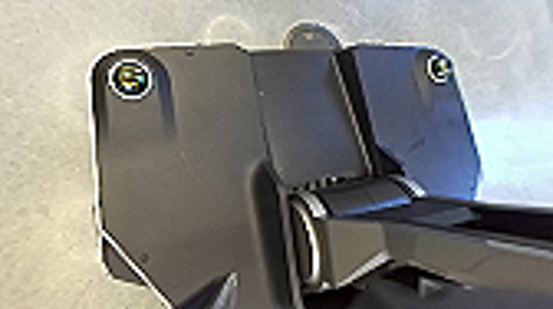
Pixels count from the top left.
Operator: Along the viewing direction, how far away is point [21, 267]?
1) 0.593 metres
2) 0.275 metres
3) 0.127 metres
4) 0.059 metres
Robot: 1
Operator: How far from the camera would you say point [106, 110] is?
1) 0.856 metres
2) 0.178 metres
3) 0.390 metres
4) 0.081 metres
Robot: 3
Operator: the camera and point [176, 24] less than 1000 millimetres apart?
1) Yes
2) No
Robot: 1
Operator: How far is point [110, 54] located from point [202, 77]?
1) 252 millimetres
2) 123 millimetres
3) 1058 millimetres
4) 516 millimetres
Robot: 2
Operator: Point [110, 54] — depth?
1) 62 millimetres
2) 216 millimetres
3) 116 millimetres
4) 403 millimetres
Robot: 4
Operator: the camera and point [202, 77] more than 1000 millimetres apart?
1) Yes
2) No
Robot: 2
